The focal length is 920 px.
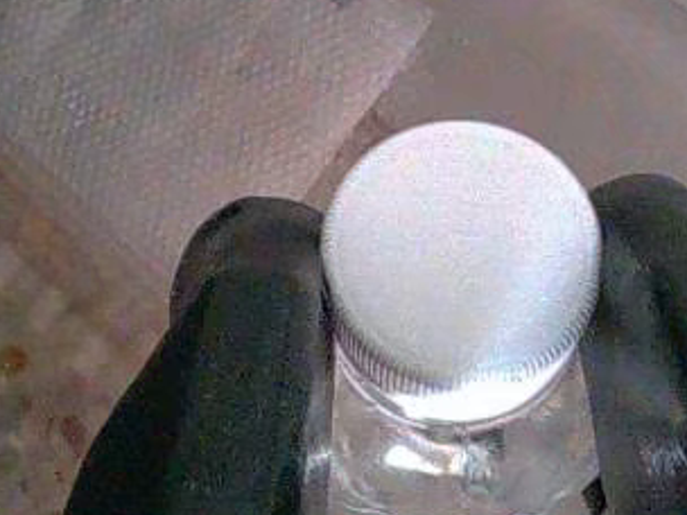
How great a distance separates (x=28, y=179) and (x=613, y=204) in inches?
28.21

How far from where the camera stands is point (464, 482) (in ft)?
0.381

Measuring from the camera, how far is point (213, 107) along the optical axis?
0.712 metres

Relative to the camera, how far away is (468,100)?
671mm

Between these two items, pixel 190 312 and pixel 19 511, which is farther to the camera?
pixel 19 511

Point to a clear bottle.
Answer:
(459, 299)

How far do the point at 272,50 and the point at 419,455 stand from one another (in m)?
0.620

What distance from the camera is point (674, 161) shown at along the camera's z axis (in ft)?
2.096

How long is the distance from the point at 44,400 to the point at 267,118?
0.286 m

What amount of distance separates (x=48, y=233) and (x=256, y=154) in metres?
0.183

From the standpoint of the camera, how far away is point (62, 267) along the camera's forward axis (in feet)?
2.430

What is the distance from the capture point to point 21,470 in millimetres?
751

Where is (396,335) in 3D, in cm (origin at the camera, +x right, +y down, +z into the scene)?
(0.5, 0.7, 8.4)

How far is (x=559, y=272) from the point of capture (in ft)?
0.278

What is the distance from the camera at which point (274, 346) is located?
0.070 meters

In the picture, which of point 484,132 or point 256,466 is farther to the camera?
point 484,132

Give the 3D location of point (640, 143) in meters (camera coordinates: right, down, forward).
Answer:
(0.213, -0.082, 0.643)

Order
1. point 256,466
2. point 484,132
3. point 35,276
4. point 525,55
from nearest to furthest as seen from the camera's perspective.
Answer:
point 256,466 → point 484,132 → point 525,55 → point 35,276
